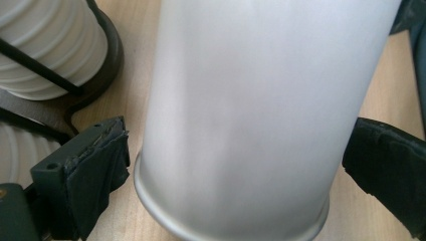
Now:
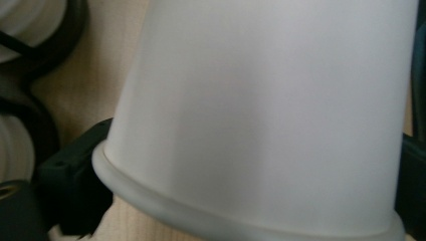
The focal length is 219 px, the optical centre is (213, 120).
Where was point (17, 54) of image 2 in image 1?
[65, 92]
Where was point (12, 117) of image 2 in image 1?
[55, 143]
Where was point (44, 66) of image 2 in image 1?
[84, 101]
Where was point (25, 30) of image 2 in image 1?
[75, 73]
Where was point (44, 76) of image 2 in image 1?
[83, 110]
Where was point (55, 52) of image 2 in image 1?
[94, 90]
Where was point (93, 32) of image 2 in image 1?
[126, 74]
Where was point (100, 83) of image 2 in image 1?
[128, 116]
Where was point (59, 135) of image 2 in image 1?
hidden
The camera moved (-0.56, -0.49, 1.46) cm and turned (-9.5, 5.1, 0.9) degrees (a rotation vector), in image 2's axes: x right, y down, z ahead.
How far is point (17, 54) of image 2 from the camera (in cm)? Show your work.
Match in image 1: (65, 92)
Lens distortion: small
Without the rotation = (65, 92) rotated by (9.5, -5.1, -0.9) degrees = (28, 53)
Disparity in x = 28 - 17 = 11 px
Pixels from centre = 28 - 213 = -185 px
Depth = (focal length * move right - pixels from centre * move ahead) / disparity = (219 * (-0.56) - (-185) * 1.46) / 11 = (-122.64 - (-270.1)) / 11 = 147.46 / 11 = 13.4 cm
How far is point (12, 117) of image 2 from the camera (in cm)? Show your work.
Match in image 1: (55, 143)
Lens distortion: small
Without the rotation = (55, 143) rotated by (9.5, -5.1, -0.9) degrees = (24, 110)
Disparity in x = 24 - 12 = 12 px
Pixels from centre = 24 - 213 = -189 px
Depth = (focal length * move right - pixels from centre * move ahead) / disparity = (219 * (-0.56) - (-189) * 1.46) / 12 = (-122.64 - (-275.94)) / 12 = 153.3 / 12 = 12.8 cm
